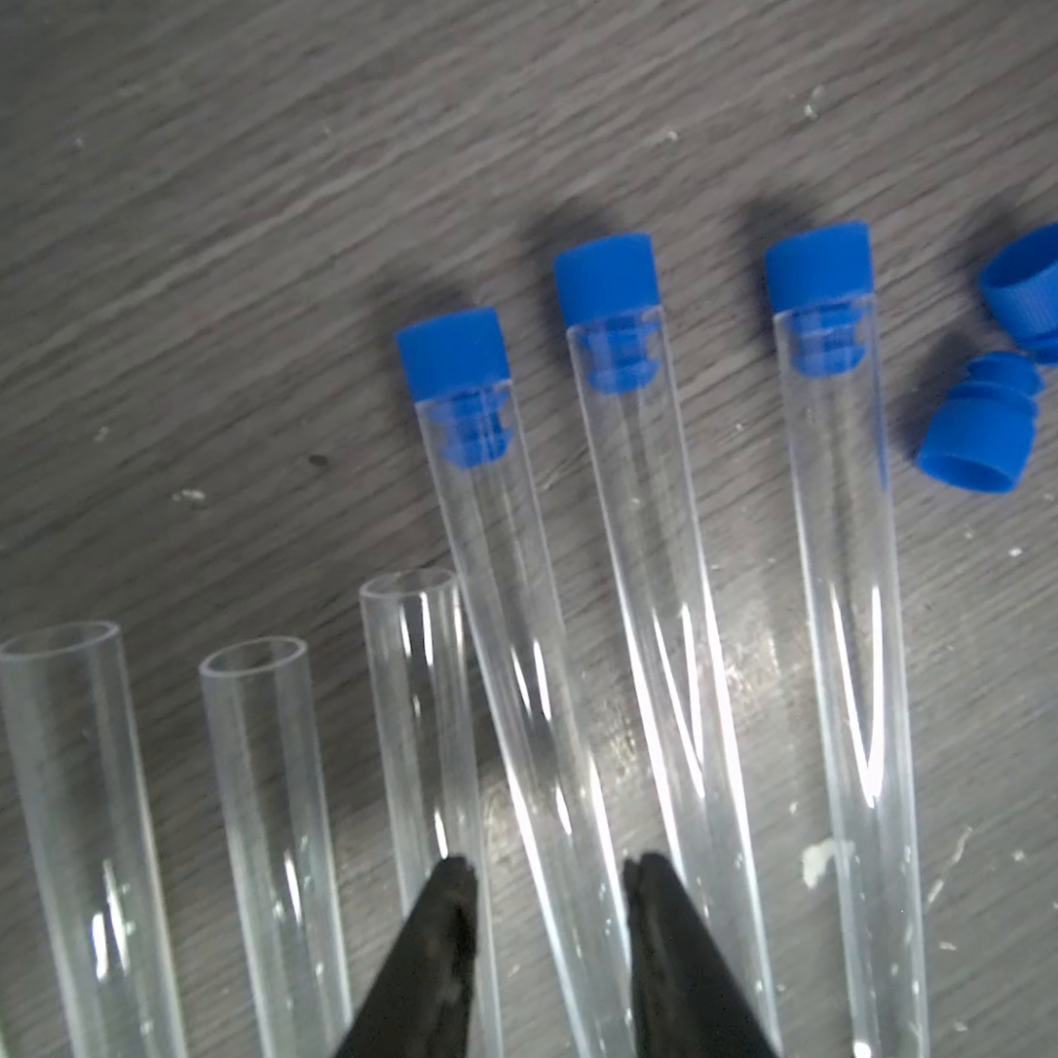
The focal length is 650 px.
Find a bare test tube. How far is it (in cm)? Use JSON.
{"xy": [64, 695], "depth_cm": 10.0}
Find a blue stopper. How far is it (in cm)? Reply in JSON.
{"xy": [981, 438], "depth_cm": 10.6}
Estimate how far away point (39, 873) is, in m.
0.11
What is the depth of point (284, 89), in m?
0.10
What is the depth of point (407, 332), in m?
0.10
